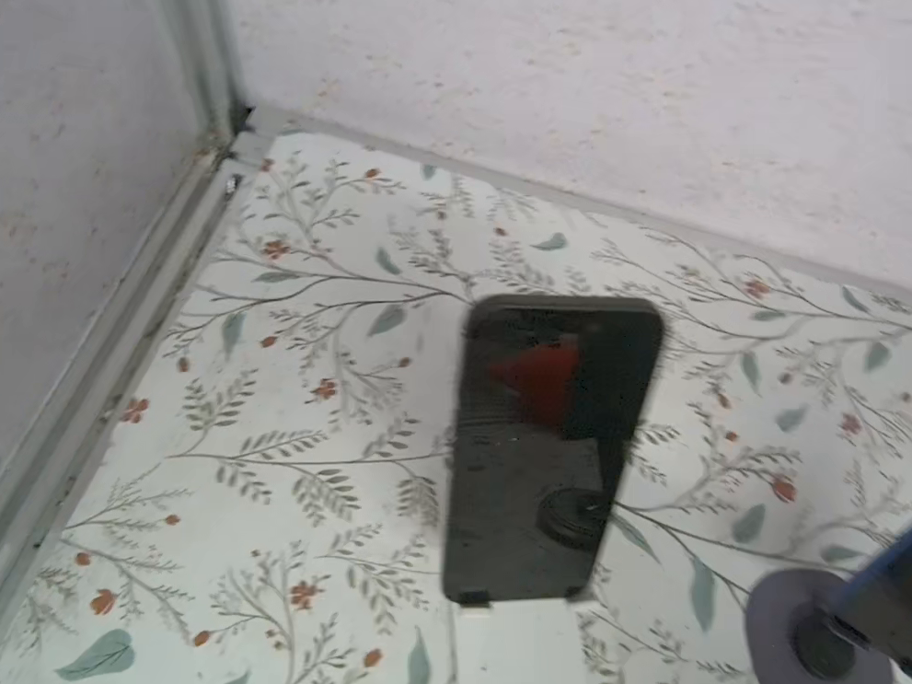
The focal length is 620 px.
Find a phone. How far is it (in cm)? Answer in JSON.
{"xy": [561, 356], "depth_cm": 21.1}
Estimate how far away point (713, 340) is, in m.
0.41
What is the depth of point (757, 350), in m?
0.41
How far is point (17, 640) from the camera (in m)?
0.29
